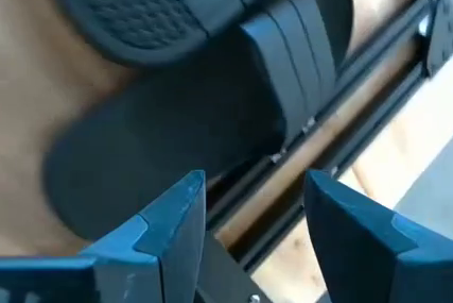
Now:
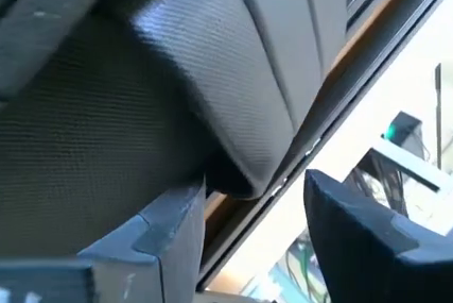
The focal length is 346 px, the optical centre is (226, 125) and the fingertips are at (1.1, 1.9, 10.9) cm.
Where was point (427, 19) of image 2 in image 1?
[404, 104]
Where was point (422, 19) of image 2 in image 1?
[400, 103]
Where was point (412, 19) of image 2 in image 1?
[389, 102]
